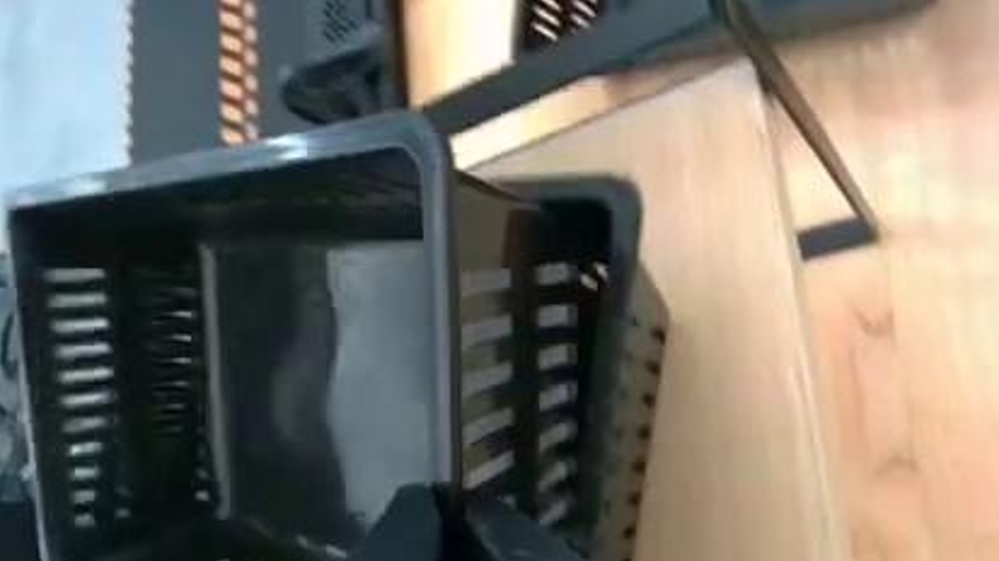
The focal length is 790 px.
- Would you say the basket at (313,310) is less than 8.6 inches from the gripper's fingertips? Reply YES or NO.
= YES.
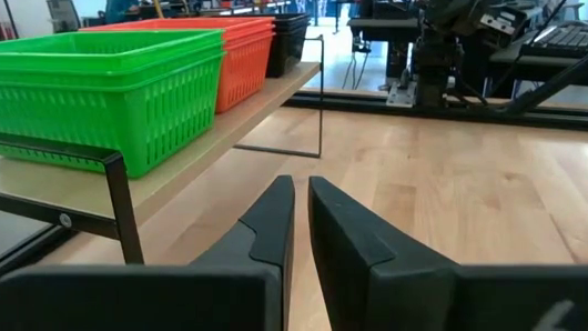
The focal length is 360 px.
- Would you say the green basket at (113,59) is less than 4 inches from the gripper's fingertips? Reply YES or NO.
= NO.
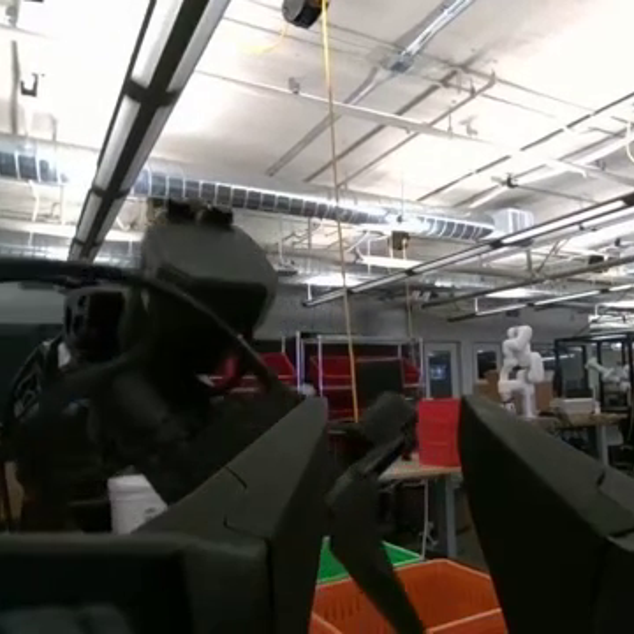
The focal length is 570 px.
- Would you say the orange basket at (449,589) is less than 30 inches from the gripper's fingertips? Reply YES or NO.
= YES.
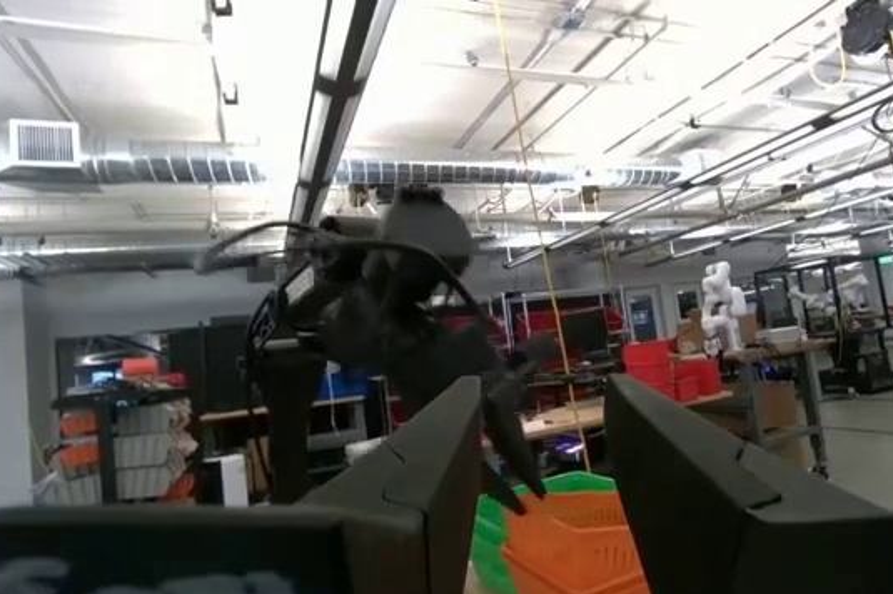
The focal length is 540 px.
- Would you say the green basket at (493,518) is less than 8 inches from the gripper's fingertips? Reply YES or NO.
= NO.
